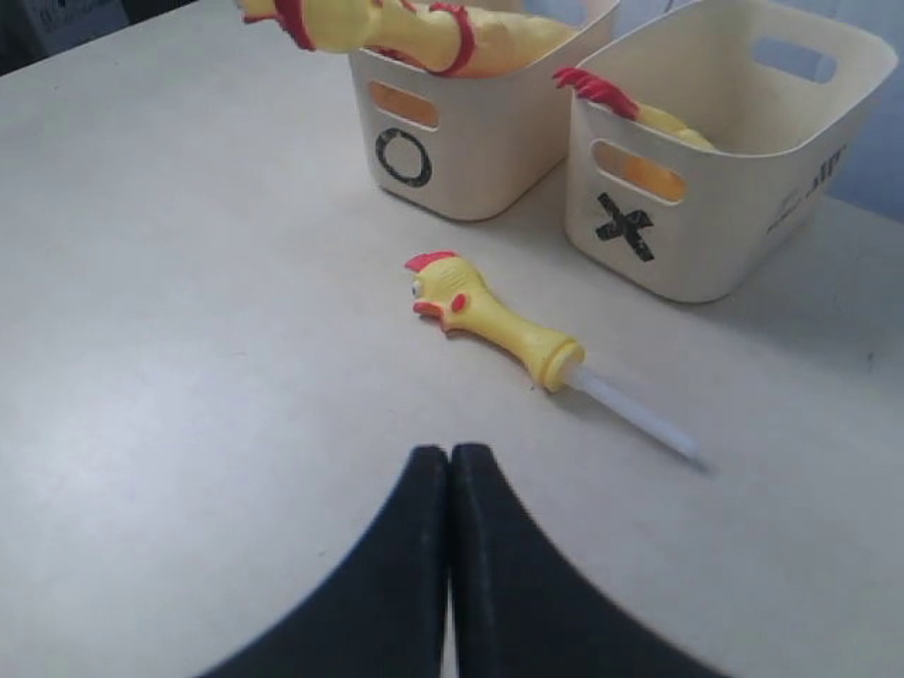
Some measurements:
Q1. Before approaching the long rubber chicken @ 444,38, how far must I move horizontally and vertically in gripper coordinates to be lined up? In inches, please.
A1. right: 0.1 / up: 3.1

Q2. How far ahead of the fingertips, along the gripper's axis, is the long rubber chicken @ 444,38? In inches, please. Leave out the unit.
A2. 16.6

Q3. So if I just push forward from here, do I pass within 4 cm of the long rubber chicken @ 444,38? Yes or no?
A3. no

